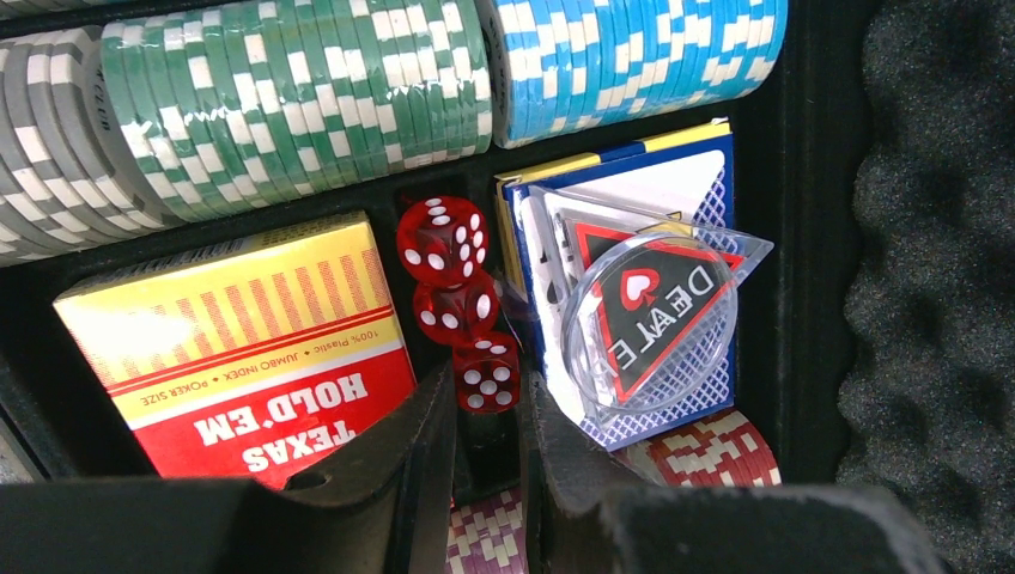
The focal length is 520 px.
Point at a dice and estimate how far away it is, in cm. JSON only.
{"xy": [456, 310], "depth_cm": 13.4}
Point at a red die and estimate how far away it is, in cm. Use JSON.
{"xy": [442, 239], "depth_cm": 12.3}
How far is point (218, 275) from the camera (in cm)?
11.2
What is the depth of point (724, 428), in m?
0.173
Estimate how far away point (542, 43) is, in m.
0.103
